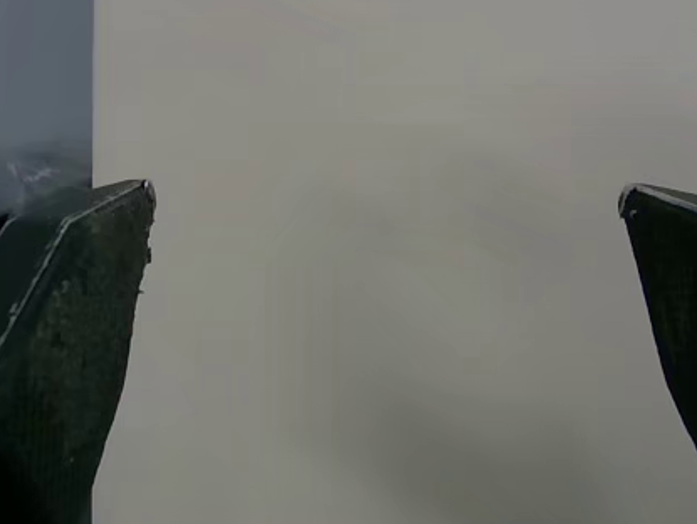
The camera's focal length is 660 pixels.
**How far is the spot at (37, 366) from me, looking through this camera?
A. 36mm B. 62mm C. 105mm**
B

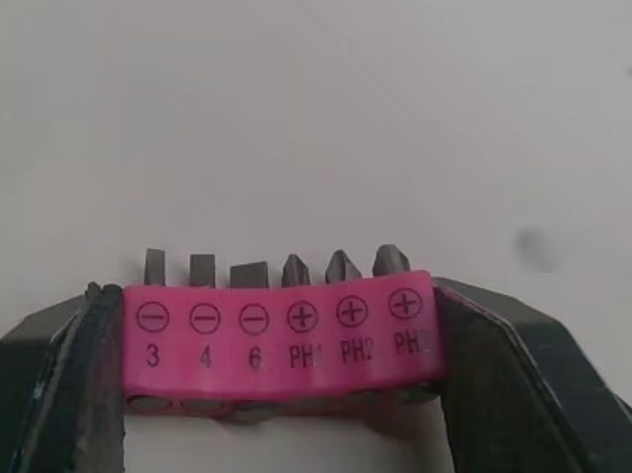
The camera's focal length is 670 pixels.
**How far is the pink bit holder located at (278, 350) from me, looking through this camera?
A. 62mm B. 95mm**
B

